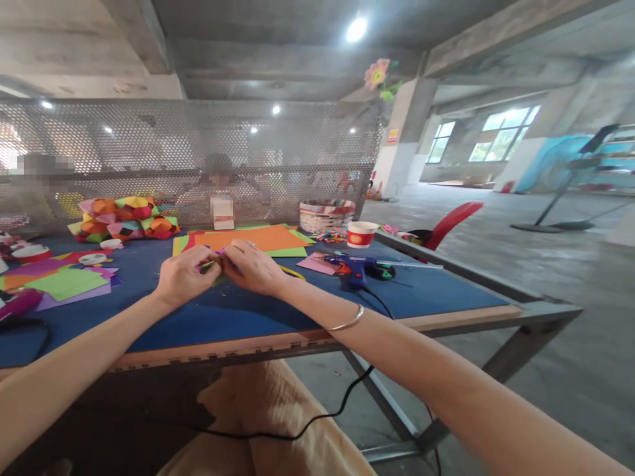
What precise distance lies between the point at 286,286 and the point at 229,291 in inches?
4.82

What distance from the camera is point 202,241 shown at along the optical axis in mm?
546

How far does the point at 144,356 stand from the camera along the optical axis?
0.200m

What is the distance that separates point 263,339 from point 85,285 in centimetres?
37.4

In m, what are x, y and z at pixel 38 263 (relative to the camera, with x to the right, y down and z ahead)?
(-0.674, 0.082, 0.339)

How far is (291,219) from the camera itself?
34.33 inches

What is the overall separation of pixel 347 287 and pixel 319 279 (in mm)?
54

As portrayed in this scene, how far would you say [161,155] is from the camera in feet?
16.730

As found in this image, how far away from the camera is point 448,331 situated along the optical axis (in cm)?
37.5

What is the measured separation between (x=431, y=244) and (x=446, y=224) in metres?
0.154

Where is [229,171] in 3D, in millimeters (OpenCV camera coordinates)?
(-520, -542, 1200)

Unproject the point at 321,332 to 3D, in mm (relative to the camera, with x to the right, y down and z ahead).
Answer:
(4, 169, 293)

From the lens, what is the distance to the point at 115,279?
328 mm

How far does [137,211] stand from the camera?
49.0 cm

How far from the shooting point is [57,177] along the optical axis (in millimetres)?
742

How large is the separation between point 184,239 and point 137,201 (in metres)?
0.197

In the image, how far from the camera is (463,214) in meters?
1.351
